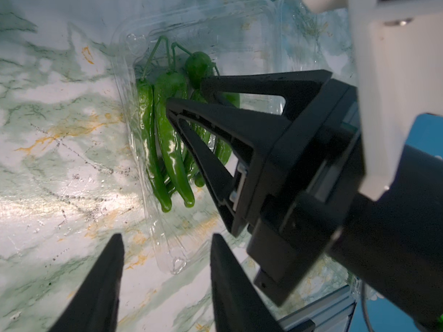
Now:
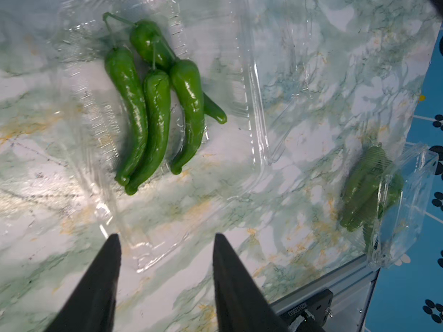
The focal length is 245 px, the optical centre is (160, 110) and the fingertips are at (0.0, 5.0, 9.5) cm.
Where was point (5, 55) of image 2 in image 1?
[67, 62]
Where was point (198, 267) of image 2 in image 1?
[200, 284]
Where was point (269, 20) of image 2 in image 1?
[284, 58]
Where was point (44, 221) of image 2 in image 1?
[72, 222]
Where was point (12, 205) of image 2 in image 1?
[47, 203]
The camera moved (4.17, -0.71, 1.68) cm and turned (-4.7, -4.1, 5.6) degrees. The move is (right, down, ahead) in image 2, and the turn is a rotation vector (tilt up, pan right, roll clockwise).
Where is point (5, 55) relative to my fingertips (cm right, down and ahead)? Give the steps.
Same point in image 1: (67, 62)
Lens distortion: small
With the camera's turn undone = (67, 62) rotated by (4.7, 4.1, -5.6) degrees = (80, 51)
Shift in x = 80 - 5 = 75 px
Pixels from centre = 80 - 160 = -80 px
Depth = (focal length × move right - pixels from centre × move ahead) / shift = (245 × 4.17 - (-80) × 1.68) / 75 = (1021.65 - (-134.4)) / 75 = 1156.05 / 75 = 15.4 cm
Right of the camera ≈ -9.8 cm
Down from the camera ≈ -3.2 cm
From the fingertips = (right, down, depth) - fingertips = (-9.8, -3.2, 15.4) - (0.0, 5.0, 9.5) = (-9.8, -8.2, 5.9) cm
Between the fingers? no
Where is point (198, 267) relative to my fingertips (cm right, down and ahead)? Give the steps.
Same point in image 1: (200, 284)
Lens distortion: small
With the camera's turn undone = (200, 284) rotated by (4.7, 4.1, -5.6) degrees = (231, 253)
Shift in x = 231 - 198 = 33 px
Pixels from centre = 231 - 160 = 71 px
Depth = (focal length × move right - pixels from centre × move ahead) / shift = (245 × 4.17 - 71 × 1.68) / 33 = (1021.65 - 119.28) / 33 = 902.37 / 33 = 27.3 cm
Right of the camera ≈ 4.2 cm
Down from the camera ≈ 16.4 cm
From the fingertips = (right, down, depth) - fingertips = (4.2, 16.4, 27.3) - (0.0, 5.0, 9.5) = (4.2, 11.4, 17.8) cm
Between the fingers? no
